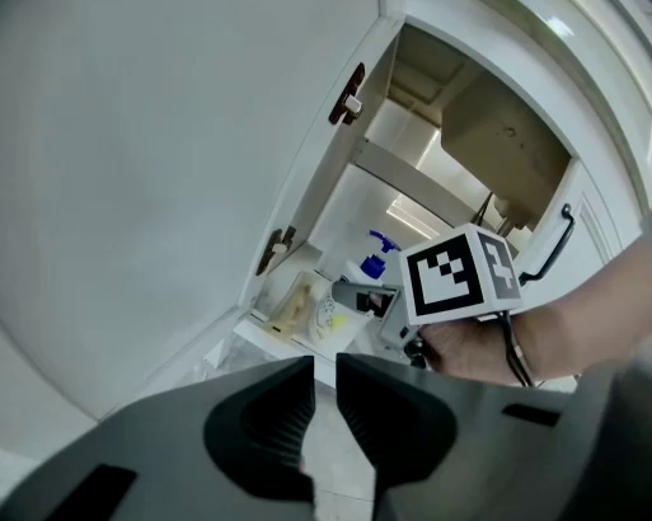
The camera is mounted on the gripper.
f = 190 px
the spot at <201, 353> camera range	18.6 centimeters
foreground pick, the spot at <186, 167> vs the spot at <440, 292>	the spot at <186, 167>
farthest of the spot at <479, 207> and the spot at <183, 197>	the spot at <479, 207>
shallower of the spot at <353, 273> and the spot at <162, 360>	the spot at <162, 360>
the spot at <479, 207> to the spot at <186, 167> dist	78.0 centimeters
